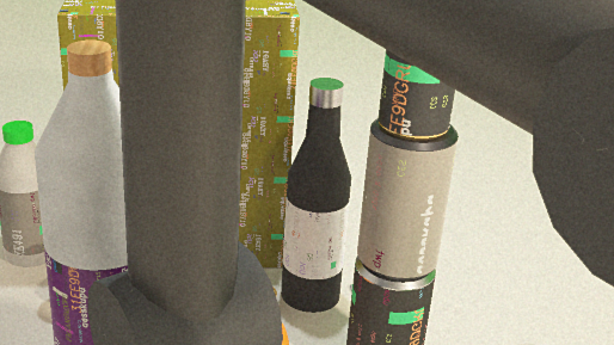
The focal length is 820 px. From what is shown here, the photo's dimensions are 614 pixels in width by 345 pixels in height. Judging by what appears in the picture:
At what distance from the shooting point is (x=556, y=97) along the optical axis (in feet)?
0.92

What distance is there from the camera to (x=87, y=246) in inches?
22.84

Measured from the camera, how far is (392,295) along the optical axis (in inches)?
26.07

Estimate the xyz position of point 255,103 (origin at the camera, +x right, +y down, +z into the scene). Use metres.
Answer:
(-0.050, -0.066, 0.783)

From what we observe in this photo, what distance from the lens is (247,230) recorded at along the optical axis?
85.1cm

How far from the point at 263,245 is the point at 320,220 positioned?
118 mm

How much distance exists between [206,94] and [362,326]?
1.059ft

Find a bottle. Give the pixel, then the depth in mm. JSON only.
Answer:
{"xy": [317, 205], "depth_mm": 757}

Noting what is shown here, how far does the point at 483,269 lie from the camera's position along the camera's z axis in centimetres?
90.3

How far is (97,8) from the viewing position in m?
0.74

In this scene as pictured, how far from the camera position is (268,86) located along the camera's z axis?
776mm

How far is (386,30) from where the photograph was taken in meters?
0.32

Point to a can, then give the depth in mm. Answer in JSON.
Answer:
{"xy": [386, 332], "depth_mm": 680}

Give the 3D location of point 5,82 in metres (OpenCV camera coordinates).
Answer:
(-0.481, -0.143, 1.275)
